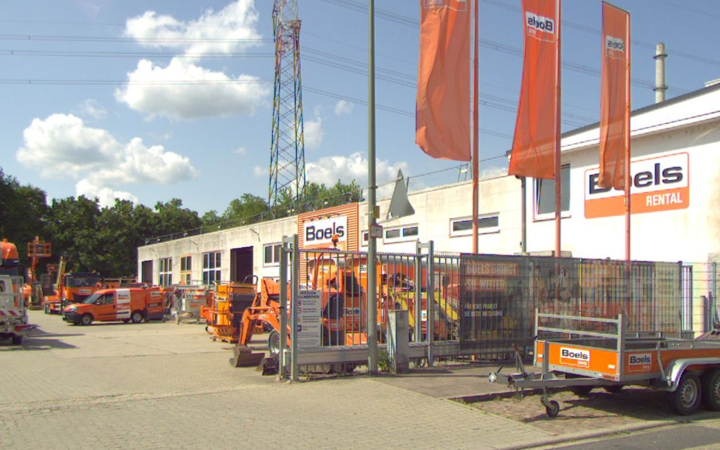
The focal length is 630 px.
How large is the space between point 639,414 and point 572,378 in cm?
108

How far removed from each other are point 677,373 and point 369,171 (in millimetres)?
5224

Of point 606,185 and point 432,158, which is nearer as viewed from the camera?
point 432,158

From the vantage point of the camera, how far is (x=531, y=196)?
70.5 feet

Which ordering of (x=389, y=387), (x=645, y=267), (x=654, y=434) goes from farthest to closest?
(x=645, y=267), (x=389, y=387), (x=654, y=434)

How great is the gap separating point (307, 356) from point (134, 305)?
85.0ft

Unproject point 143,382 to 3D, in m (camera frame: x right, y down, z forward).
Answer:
(-4.06, 2.82, 11.41)

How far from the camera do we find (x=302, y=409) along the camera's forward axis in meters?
8.49

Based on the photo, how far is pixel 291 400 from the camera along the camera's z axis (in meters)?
8.99

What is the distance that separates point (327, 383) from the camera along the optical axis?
10.4 meters

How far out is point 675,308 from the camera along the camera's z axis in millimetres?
15722

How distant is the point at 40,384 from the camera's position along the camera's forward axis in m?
11.1

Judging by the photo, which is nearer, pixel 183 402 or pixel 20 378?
pixel 183 402

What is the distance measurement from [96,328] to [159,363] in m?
18.8

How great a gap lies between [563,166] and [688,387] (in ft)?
40.8

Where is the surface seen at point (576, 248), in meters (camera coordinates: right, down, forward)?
(6.51, 0.71, 19.82)

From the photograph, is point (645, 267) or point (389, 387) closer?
point (389, 387)

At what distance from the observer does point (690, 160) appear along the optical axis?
56.8ft

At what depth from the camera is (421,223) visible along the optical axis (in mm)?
25874

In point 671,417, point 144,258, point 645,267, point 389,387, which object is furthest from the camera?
point 144,258

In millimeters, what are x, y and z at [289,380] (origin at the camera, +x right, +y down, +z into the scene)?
(-1119, 2337, 9749)

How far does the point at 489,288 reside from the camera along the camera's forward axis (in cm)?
1245

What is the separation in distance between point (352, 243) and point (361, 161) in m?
19.5
